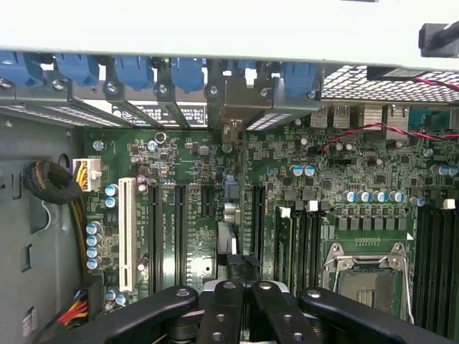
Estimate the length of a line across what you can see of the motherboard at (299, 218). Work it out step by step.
Real size: about 27.2 cm
Edge pixels: (88, 211), (417, 222)
Size in the image = sqrt((417 - 88)^2 + (222 - 211)^2) = 329 px
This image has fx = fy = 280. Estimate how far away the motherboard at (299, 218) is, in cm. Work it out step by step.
Depth = focal length * real size / size in the image = 280 * 27.2 / 329 = 23.1 cm
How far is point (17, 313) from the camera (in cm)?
15.5
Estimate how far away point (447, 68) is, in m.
0.08
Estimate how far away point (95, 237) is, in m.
0.21
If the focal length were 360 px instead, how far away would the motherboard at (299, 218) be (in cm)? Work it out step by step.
Depth = focal length * real size / size in the image = 360 * 27.2 / 329 = 29.8 cm
